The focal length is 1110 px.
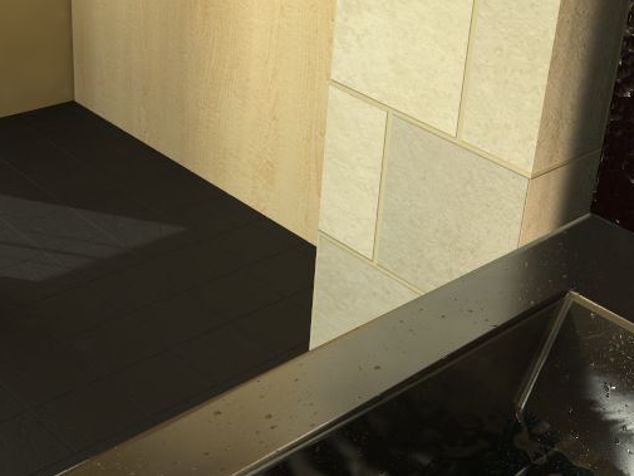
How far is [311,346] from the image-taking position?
2.27 m

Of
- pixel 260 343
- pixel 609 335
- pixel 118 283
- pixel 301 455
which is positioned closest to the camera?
pixel 301 455

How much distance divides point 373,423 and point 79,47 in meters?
2.47

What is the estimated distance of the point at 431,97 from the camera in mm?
1814

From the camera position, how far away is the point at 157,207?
2818mm

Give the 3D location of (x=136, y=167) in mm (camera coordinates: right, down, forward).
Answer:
(-475, -187, 3002)

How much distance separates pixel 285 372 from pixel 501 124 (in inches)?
32.7

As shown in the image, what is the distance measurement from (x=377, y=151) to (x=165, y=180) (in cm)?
112

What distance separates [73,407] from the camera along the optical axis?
2133mm

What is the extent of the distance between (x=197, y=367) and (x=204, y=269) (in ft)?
1.21

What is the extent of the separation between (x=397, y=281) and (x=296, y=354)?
1.26ft

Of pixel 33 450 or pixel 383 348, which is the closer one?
pixel 383 348

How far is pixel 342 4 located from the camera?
6.25ft

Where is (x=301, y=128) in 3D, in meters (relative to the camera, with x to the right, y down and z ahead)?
(-0.03, -0.26, 2.61)

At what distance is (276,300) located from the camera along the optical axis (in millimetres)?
2483

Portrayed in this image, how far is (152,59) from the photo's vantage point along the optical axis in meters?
2.99

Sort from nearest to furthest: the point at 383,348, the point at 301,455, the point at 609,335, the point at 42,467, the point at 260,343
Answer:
the point at 301,455, the point at 383,348, the point at 609,335, the point at 42,467, the point at 260,343

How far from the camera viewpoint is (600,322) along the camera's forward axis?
44.3 inches

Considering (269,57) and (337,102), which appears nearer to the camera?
(337,102)

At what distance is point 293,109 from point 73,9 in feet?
3.08

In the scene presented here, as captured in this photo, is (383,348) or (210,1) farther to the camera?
(210,1)

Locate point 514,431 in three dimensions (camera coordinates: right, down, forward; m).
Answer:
(0.20, 0.20, 1.13)

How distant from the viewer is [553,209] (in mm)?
1792
